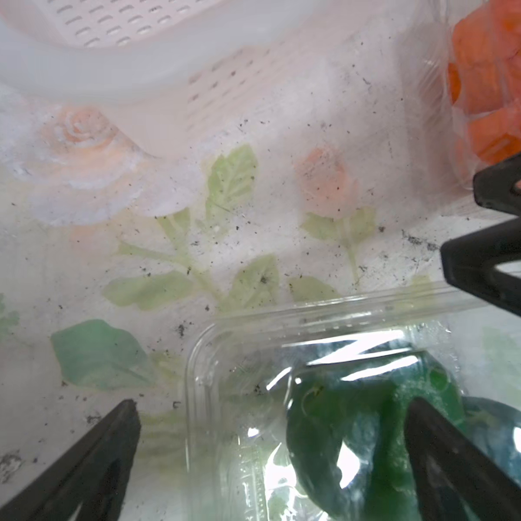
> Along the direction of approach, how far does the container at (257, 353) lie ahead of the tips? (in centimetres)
Around 5.6cm to go.
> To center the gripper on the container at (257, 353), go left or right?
Looks like left.
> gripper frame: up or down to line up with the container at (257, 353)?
You'd move down.
